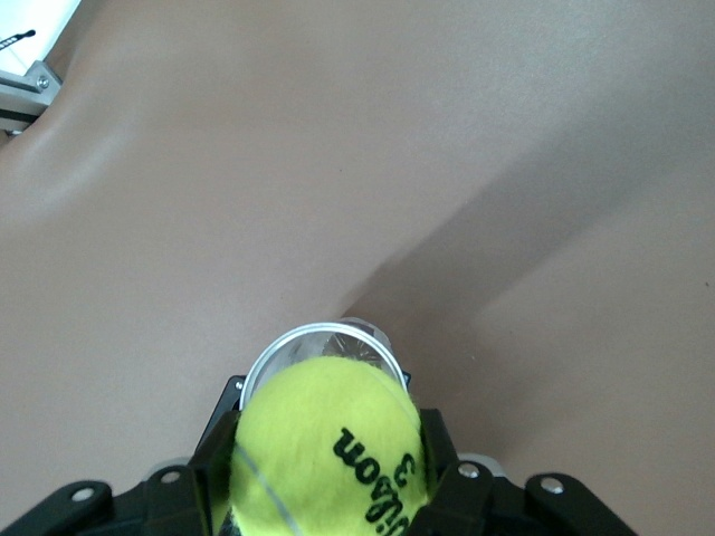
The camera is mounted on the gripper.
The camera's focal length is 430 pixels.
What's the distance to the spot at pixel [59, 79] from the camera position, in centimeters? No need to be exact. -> 39 cm.
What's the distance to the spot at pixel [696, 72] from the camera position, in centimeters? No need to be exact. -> 32 cm.
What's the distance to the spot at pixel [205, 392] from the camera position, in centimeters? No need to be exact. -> 43 cm.
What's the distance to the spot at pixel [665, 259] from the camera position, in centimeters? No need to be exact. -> 35 cm.
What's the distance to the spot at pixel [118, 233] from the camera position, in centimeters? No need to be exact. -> 41 cm.
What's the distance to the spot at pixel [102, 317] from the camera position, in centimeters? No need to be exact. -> 43 cm.
